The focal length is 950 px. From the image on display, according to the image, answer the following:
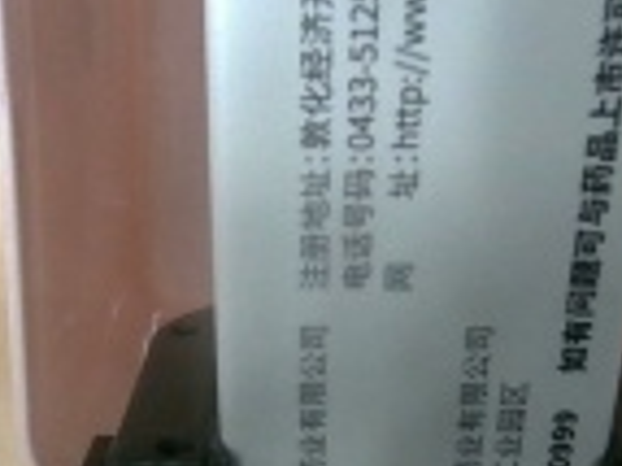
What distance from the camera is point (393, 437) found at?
7.2 centimetres

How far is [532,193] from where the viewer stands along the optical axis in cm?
6.6

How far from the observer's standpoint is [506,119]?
0.212 feet

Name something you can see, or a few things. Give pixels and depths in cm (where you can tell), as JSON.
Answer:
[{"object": "box", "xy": [428, 259], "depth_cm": 6.8}, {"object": "case", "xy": [106, 106]}]

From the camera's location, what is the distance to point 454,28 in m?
0.063

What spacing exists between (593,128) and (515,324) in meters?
0.015

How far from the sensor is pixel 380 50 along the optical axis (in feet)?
0.208

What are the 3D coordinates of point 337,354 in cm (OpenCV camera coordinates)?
(0.2, 0.9, 7.0)

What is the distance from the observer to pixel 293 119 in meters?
0.065

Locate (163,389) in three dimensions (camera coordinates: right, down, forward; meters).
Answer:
(-0.014, 0.015, 0.086)

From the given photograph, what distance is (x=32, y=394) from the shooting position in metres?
0.179

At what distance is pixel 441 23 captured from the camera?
2.47 inches
